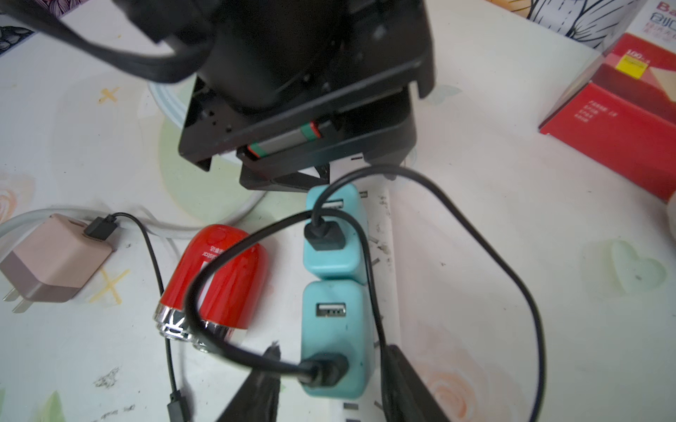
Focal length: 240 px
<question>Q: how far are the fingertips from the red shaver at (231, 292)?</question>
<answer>3.1 inches</answer>
